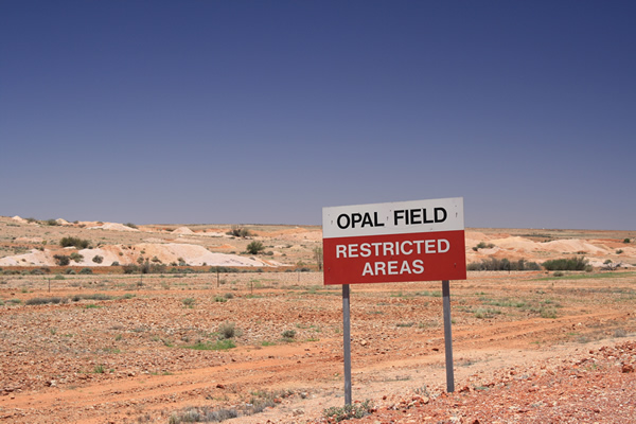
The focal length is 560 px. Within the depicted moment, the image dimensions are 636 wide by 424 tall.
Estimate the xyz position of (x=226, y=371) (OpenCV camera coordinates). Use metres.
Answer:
(-2.28, 3.96, 13.93)

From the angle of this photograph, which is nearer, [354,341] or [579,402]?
[579,402]

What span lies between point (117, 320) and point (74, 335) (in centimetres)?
280

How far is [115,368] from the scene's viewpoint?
1395 centimetres

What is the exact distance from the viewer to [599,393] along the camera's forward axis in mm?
6562

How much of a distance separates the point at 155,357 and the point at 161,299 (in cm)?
1289

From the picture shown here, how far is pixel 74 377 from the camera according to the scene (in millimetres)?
12945

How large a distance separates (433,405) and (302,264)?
66.1 meters

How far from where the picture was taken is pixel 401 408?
25.1 feet

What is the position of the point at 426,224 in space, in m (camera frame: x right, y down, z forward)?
(1.58, 0.18, 8.18)

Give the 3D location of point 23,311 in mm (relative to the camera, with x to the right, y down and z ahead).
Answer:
(-11831, 3986, 22562)

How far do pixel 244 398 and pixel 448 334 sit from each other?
483 centimetres

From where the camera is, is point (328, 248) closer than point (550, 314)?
Yes

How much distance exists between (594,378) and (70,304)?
900 inches

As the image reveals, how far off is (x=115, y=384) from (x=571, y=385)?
9588mm

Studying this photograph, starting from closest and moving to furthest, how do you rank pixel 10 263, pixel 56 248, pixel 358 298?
pixel 358 298 → pixel 10 263 → pixel 56 248

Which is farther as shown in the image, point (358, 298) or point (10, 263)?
point (10, 263)

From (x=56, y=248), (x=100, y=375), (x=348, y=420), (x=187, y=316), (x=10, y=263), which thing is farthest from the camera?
(x=56, y=248)

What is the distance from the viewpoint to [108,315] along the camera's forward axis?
21.2m

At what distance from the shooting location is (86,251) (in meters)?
67.1

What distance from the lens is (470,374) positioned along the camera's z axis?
11.4 metres

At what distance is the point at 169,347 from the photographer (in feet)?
55.4

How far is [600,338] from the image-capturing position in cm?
1614
